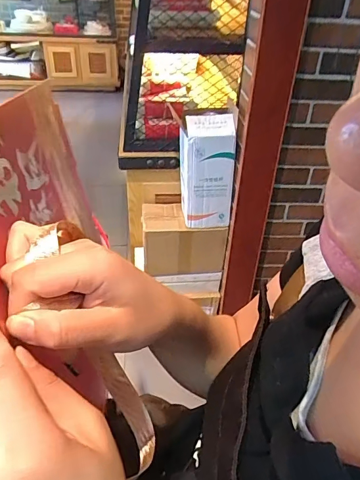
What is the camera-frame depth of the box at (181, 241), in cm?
126.2
